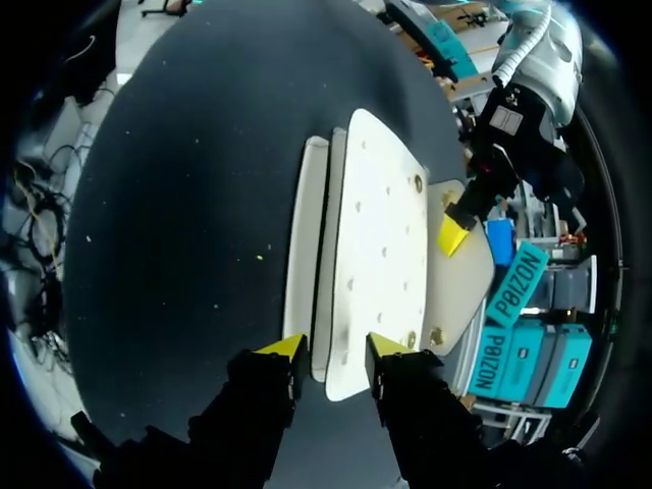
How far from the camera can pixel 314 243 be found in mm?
157

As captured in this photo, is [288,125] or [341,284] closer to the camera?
[341,284]

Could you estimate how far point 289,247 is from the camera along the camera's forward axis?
16.0 centimetres

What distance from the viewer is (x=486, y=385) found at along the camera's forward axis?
0.681m

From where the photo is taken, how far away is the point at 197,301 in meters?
0.113

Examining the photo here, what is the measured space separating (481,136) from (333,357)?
0.212 m

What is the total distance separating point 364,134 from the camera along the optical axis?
0.438ft

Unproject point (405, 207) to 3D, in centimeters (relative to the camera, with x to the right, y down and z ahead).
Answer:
(5.8, -3.9, 17.3)

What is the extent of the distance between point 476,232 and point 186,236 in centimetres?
23.9

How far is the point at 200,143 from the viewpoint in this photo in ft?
0.365

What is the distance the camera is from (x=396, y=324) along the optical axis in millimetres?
157

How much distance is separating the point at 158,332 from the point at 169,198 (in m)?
0.084

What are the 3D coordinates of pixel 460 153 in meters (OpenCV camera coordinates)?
(0.370, -0.300, 0.519)

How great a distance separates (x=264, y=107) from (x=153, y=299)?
0.163m

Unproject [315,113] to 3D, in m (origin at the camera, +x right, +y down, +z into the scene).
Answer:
(-0.021, -0.134, 0.175)

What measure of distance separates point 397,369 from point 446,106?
0.739 m

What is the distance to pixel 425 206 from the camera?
20.1 cm

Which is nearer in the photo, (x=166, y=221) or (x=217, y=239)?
(x=166, y=221)

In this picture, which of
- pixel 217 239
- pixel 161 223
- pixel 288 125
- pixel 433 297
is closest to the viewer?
pixel 161 223

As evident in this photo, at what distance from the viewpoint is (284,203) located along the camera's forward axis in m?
0.157

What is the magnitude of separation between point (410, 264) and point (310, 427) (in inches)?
7.33

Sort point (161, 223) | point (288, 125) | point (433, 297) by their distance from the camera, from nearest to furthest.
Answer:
point (161, 223), point (288, 125), point (433, 297)

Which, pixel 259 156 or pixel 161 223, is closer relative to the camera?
pixel 161 223
